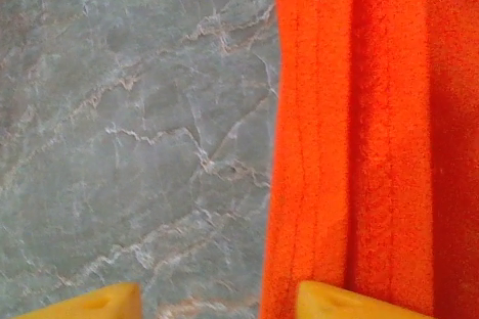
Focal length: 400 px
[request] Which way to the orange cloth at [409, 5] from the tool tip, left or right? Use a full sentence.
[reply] In the photo, the orange cloth at [409, 5] is found to the right of the gripper.
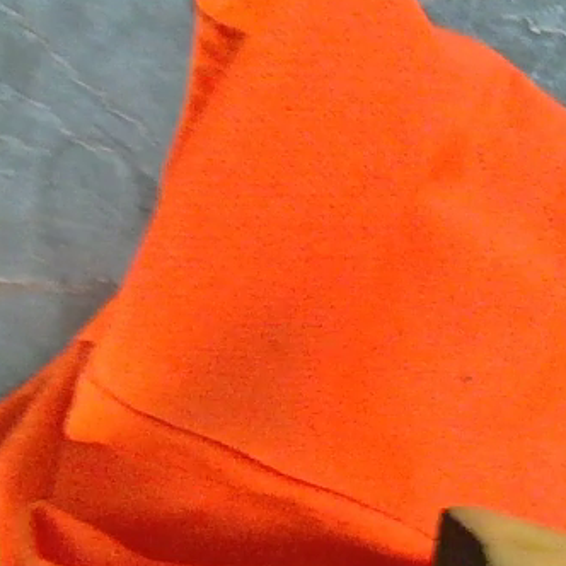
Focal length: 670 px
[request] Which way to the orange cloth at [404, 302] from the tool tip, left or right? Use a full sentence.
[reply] In the photo, the orange cloth at [404, 302] is found to the right of the gripper.
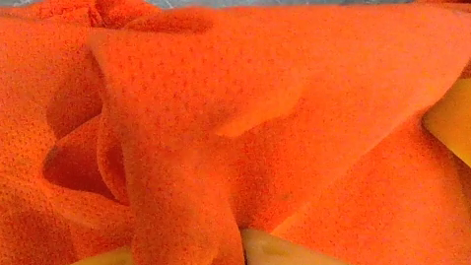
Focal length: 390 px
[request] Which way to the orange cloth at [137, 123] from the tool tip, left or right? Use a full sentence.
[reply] In the photo, the orange cloth at [137, 123] is found to the left of the gripper.
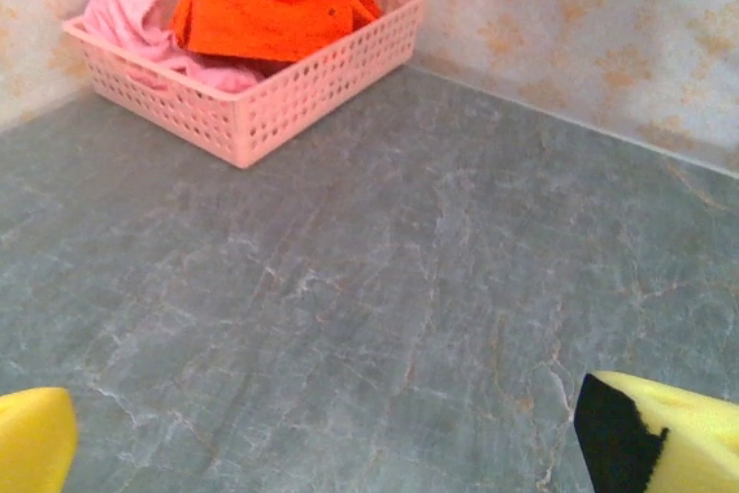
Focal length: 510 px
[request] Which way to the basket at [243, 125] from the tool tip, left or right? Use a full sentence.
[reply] In the photo, the basket at [243, 125] is found to the left of the gripper.
